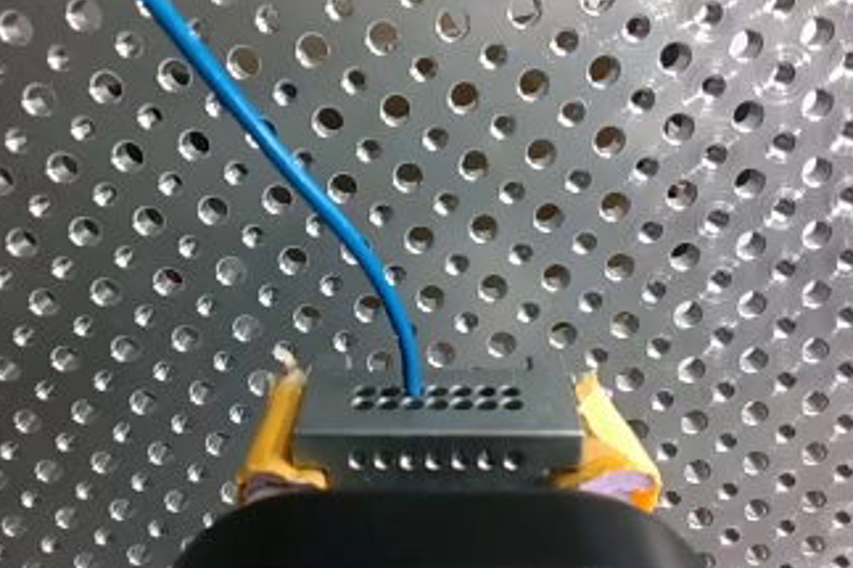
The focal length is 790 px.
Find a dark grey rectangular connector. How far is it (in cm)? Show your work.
Location: (489, 434)
Edge pixels: (297, 429), (579, 429)
Apparent size = 579 - 297 = 282 px
Actual size ≈ 4.0 cm
Distance = focal length * actual size / apparent size = 790 * 4.0 / 282 = 11.2 cm
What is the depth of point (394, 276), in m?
0.254
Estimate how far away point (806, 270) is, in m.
0.250
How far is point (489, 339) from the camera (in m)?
0.258
